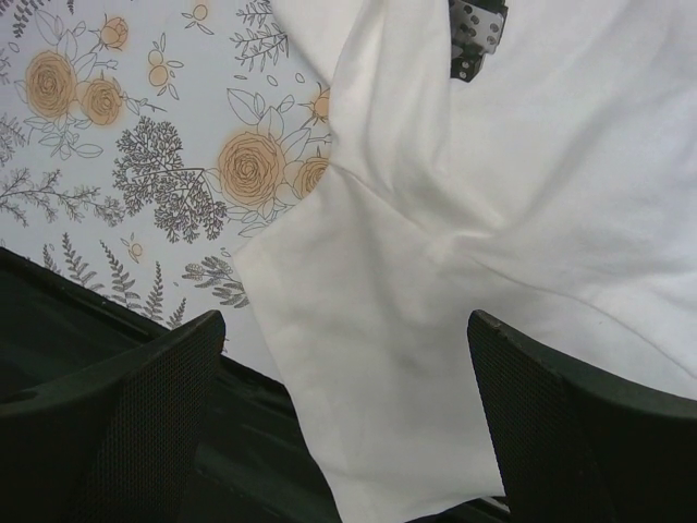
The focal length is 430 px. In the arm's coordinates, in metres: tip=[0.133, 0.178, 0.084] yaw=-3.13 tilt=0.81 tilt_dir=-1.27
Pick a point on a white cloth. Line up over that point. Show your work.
White cloth: at (526, 193)
Spot straight below the gripper: (387, 289)
Error right in the image ≈ 0.065 m
Error up in the image ≈ 0.047 m
Image right, in the arm's axes = (cos(yaw), sin(yaw)) = (cos(-3.13), sin(-3.13)) = (-1.000, -0.012)
Image up, in the arm's axes = (-sin(yaw), cos(yaw)) = (0.012, -1.000)
Move = error right · image right + error up · image up = 0.065 · (-1.000, -0.012) + 0.047 · (0.012, -1.000) = (-0.064, -0.048) m
New position = tip + move = (0.133, 0.178) + (-0.064, -0.048) = (0.069, 0.130) m
Distance to move = √((-0.064)² + (-0.048)²) = 0.080 m
Lined up to begin with (within 0.02 m)? 0.080 ≥ 0.02, so no
